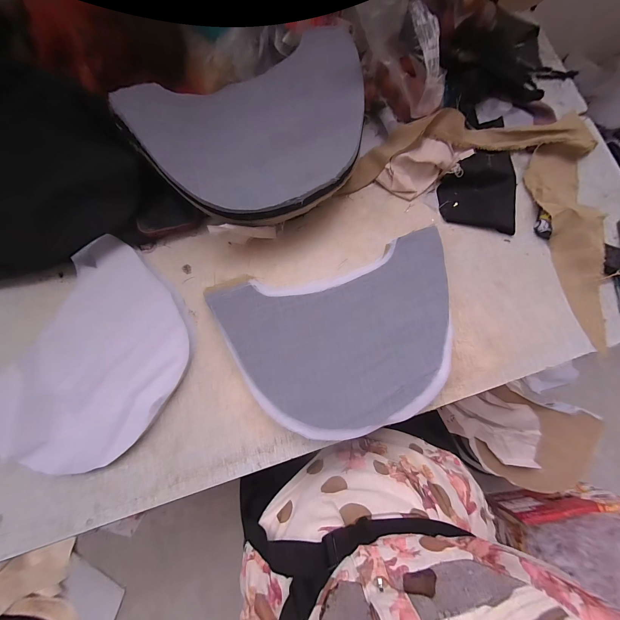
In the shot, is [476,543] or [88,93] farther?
[88,93]

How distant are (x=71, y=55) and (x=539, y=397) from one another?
1.19 metres

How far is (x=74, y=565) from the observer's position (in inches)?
26.20

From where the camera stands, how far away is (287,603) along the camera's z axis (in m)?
0.31

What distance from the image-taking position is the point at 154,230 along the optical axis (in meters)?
0.37

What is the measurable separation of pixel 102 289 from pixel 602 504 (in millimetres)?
1024

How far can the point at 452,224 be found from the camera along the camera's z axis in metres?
0.40

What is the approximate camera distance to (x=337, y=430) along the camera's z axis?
32.0cm

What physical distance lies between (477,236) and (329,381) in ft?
0.96

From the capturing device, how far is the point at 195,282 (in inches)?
14.78

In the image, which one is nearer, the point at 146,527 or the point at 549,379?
the point at 146,527

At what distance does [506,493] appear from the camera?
27.74 inches

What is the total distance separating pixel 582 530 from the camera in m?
0.60

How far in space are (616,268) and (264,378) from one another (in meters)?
0.48

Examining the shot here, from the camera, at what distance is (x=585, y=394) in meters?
0.77

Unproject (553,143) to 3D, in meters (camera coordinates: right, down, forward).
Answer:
(0.356, -0.244, 0.411)

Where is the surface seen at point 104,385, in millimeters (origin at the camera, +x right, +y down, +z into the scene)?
(-248, 91, 339)

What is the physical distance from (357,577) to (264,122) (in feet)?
1.52

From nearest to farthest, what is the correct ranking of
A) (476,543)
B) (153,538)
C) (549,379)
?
(476,543) < (153,538) < (549,379)

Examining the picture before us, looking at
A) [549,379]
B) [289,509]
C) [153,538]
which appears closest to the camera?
[289,509]

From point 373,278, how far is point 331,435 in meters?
0.19

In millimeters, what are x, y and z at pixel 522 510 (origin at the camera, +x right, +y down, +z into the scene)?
(472, 446, 625)

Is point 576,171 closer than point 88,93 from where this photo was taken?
No
